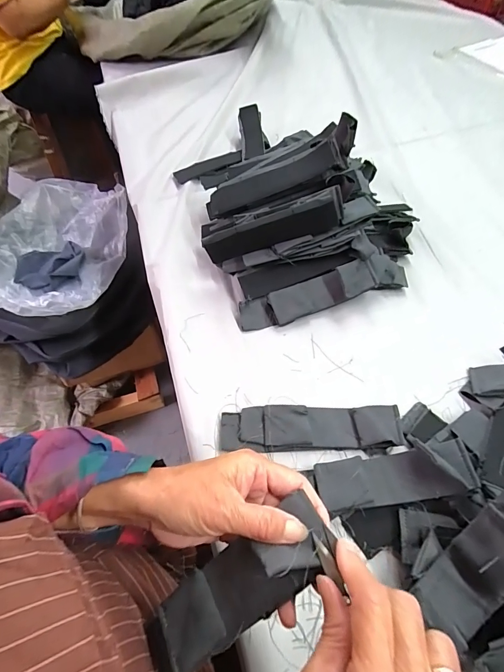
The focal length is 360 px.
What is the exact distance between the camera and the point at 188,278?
549 millimetres

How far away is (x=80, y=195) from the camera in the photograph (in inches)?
38.43

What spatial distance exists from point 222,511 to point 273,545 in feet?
0.138

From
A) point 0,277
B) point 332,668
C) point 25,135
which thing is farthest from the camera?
point 25,135

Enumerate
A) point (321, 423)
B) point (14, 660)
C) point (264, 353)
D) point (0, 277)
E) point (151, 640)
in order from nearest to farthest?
point (14, 660) < point (151, 640) < point (321, 423) < point (264, 353) < point (0, 277)

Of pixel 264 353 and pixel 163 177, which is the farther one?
pixel 163 177

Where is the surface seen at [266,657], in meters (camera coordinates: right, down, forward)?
(0.012, 0.269, 0.314)

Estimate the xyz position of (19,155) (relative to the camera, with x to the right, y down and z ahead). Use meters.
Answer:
(-0.740, -0.576, 1.099)

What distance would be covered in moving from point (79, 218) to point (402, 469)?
943 mm

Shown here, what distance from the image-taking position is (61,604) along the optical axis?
18.6 centimetres

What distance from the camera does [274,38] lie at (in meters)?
1.122

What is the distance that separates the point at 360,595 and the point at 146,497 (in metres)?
0.143

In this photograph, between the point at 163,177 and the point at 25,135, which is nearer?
the point at 163,177

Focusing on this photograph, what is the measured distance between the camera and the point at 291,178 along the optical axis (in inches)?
19.22

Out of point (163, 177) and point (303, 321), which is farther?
point (163, 177)

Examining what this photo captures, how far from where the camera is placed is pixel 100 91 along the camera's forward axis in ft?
2.837

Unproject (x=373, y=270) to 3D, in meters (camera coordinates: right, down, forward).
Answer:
(0.173, -0.095, 0.505)

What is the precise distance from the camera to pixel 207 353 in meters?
0.480

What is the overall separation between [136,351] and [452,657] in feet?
3.308

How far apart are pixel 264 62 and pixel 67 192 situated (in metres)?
0.678

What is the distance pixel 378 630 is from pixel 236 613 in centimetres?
11.0

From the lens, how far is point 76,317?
0.840 meters

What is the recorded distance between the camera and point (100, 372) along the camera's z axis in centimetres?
107.2
